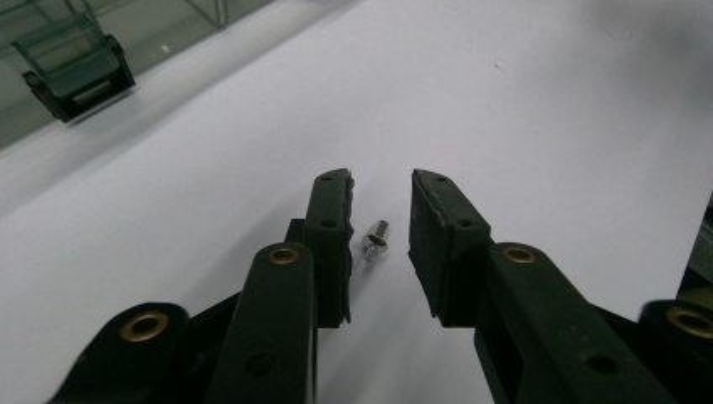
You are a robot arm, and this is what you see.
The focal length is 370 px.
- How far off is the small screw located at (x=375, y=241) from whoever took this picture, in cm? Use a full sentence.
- From the lens, the small screw located at (x=375, y=241) is about 13.0 centimetres away.
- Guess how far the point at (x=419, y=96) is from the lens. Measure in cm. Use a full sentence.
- In camera coordinates, the point at (x=419, y=96) has a depth of 16.5 centimetres.
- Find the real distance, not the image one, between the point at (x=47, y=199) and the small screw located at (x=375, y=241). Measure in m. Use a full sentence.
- The point at (x=47, y=199) and the small screw located at (x=375, y=241) sit about 0.108 metres from each other.
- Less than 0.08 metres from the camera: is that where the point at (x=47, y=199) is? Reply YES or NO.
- NO
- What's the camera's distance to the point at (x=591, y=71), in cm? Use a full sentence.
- The distance between the lens and the point at (x=591, y=71) is 19.8 centimetres.
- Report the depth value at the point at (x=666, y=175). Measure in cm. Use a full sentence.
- Seen from the camera, the point at (x=666, y=175) lies at a depth of 17.8 centimetres.
